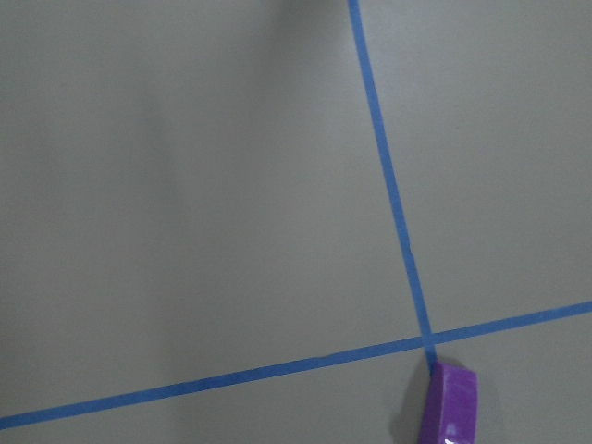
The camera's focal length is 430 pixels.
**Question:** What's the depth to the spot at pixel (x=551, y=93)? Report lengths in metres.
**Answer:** 0.417 m or so.

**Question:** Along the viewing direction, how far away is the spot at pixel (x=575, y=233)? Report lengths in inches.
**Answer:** Somewhere near 16.0 in.

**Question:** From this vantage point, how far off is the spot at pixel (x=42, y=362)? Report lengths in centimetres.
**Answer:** It's 37.2 cm away.

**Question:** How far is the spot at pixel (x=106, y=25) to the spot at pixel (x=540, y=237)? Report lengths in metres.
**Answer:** It comes to 0.451 m.

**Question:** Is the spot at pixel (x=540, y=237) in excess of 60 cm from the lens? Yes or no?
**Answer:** No.

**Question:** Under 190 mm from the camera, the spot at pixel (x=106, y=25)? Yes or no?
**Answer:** No.

